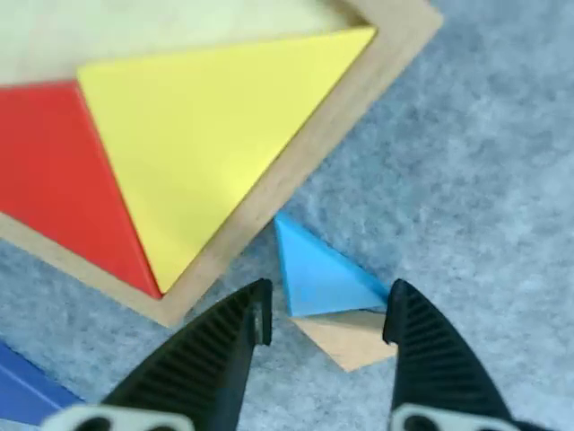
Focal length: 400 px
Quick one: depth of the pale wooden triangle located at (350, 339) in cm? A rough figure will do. Approx. 13 cm.
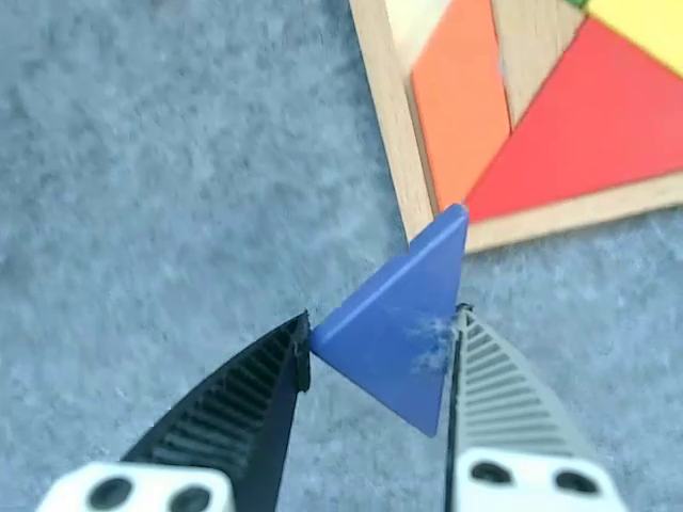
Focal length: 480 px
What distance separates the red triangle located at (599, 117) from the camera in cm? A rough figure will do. Approx. 14 cm.
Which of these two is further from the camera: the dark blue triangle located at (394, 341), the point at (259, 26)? The point at (259, 26).
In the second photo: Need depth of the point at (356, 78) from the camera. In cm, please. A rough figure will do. Approx. 15 cm.
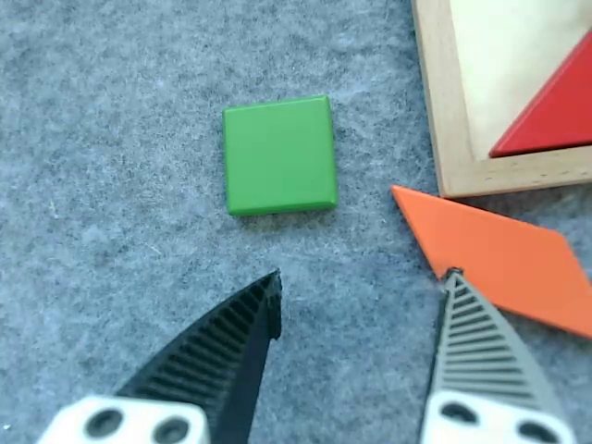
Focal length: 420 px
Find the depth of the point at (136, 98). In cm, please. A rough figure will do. Approx. 15 cm.
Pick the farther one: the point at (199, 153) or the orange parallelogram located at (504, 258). The point at (199, 153).
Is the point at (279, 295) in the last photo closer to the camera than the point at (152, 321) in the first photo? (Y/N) Y.
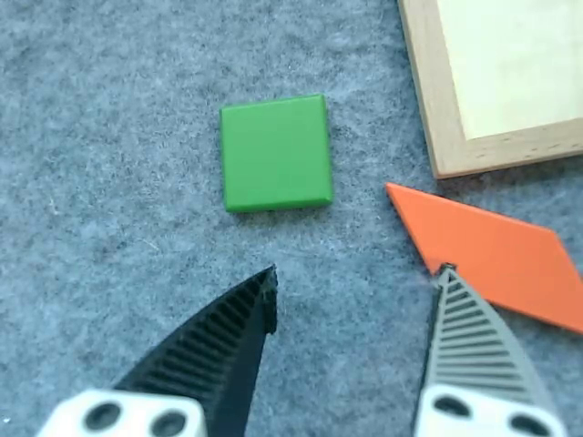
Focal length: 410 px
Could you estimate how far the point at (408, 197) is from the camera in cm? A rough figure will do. Approx. 12 cm.
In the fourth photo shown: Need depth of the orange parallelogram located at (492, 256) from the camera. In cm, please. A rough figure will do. Approx. 12 cm.
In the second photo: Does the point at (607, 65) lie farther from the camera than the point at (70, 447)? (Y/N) N.
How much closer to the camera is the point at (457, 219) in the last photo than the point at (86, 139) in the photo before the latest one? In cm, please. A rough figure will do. 3 cm.
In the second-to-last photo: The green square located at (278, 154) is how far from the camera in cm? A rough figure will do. Approx. 13 cm.
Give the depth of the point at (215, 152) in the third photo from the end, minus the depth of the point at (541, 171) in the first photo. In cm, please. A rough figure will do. 5 cm.
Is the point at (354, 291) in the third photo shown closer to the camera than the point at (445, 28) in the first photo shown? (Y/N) N.
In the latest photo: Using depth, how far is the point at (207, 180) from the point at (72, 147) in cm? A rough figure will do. Approx. 5 cm.
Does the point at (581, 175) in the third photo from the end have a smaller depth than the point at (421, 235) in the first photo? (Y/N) N.
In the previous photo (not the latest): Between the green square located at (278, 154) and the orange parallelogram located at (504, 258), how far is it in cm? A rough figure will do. Approx. 7 cm.
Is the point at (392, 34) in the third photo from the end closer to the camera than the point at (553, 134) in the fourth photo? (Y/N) N.
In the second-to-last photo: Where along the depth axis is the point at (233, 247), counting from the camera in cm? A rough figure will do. Approx. 14 cm.
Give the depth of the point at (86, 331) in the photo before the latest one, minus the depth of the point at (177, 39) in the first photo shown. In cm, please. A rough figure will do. 4 cm.
